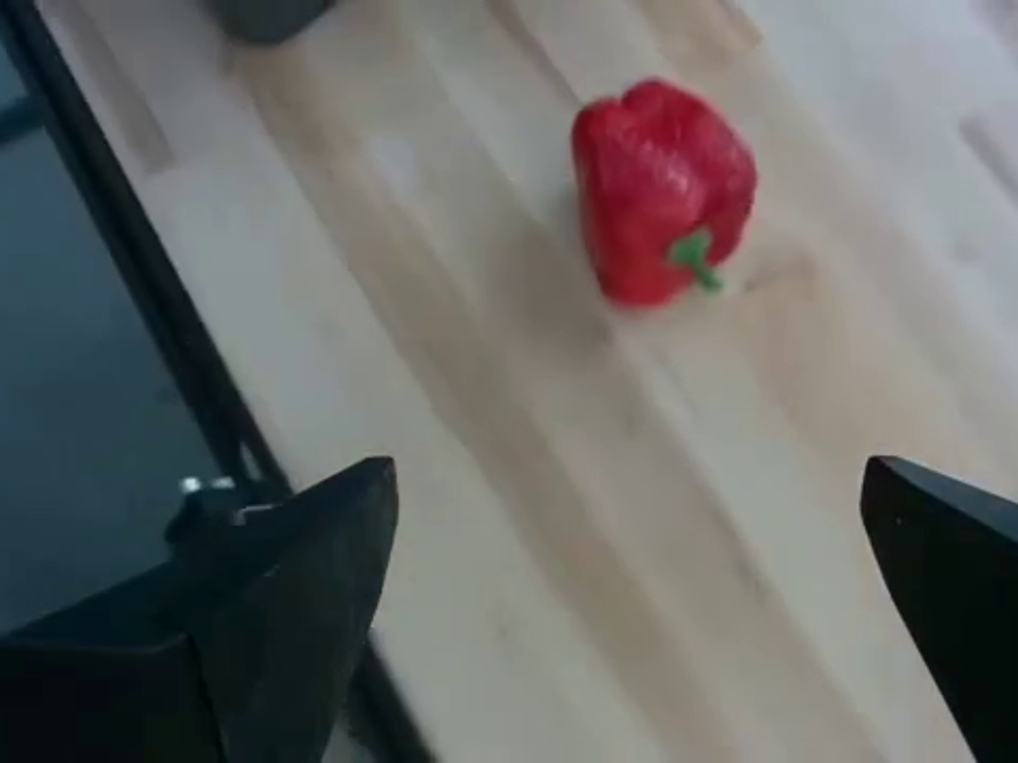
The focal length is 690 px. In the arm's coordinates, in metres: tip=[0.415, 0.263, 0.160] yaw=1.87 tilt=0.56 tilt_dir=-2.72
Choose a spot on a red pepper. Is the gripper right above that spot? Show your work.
Red pepper: at (658, 151)
Spot straight below the gripper: (646, 512)
Offset right in the picture ≈ 0.005 m
Offset up in the picture ≈ 0.119 m
Picture right, in the arm's axes = (cos(yaw), sin(yaw)) = (cos(1.87), sin(1.87)) = (-0.295, 0.956)
Picture up, in the arm's axes = (-sin(yaw), cos(yaw)) = (-0.956, -0.295)
Move = offset right × picture right + offset up × picture up = 0.005 × (-0.295, 0.956) + 0.119 × (-0.956, -0.295) = (-0.115, -0.030) m
Goal = tip + move = (0.415, 0.263) + (-0.115, -0.030) = (0.300, 0.233) m
Distance to move = √((-0.115)² + (-0.030)²) = 0.119 m
Lined up (within 0.02 m)? 0.119 ≥ 0.02, so no
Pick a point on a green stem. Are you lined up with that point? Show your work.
Green stem: at (692, 246)
Spot straight below the gripper: (646, 512)
Offset right in the picture ≈ 0.017 m
Offset up in the picture ≈ 0.092 m
Picture right, in the arm's axes = (cos(yaw), sin(yaw)) = (cos(1.87), sin(1.87)) = (-0.295, 0.956)
Picture up, in the arm's axes = (-sin(yaw), cos(yaw)) = (-0.956, -0.295)
Move = offset right × picture right + offset up × picture up = 0.017 × (-0.295, 0.956) + 0.092 × (-0.956, -0.295) = (-0.093, -0.011) m
Goal = tip + move = (0.415, 0.263) + (-0.093, -0.011) = (0.322, 0.252) m
Distance to move = √((-0.093)² + (-0.011)²) = 0.094 m
Lined up (within 0.02 m)? 0.094 ≥ 0.02, so no
